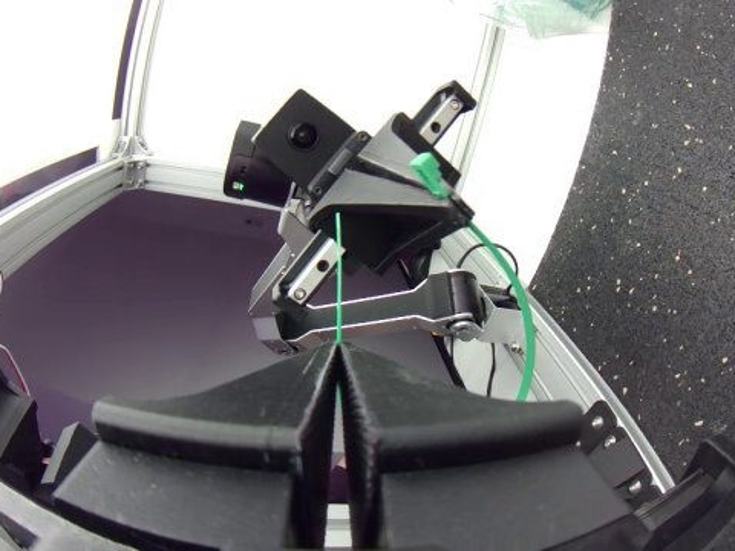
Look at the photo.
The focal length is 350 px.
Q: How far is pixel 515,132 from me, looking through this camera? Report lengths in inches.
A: Depth: 22.5 in.
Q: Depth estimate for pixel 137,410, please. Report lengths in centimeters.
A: I'd estimate 3.5 cm.
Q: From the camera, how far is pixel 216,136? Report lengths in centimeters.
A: About 66.6 cm.
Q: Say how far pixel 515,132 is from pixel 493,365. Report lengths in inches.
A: It's about 16.5 in.
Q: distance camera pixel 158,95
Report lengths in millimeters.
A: About 589 mm from the camera.
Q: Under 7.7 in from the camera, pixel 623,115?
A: no
